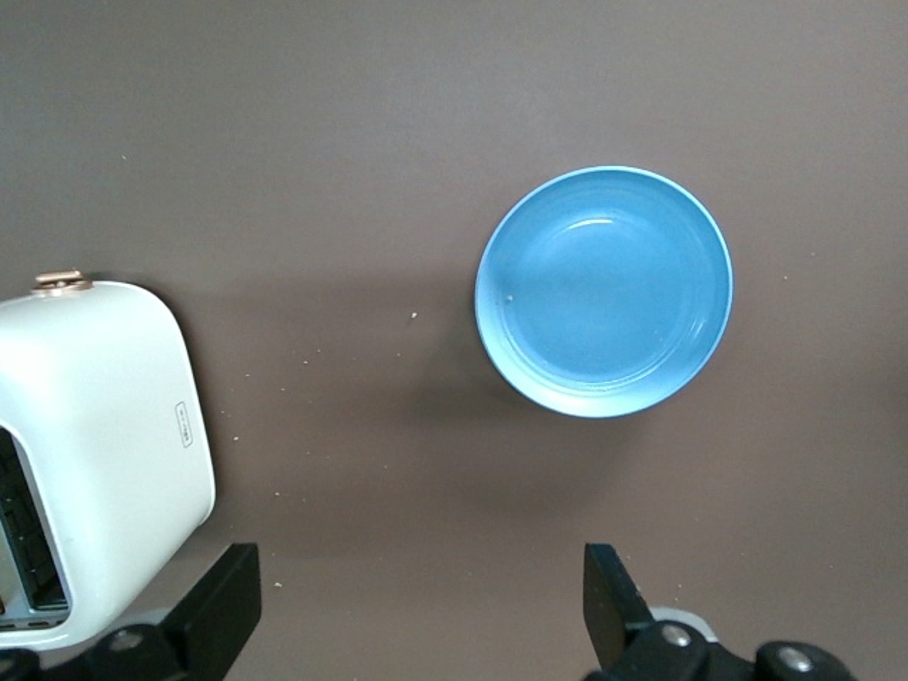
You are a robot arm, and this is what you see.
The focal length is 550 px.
1. The white toaster's position minus the fingertip position, in camera axes x right, y down, z forward, units of inches: what is it?
(-8.6, -0.1, 7.3)
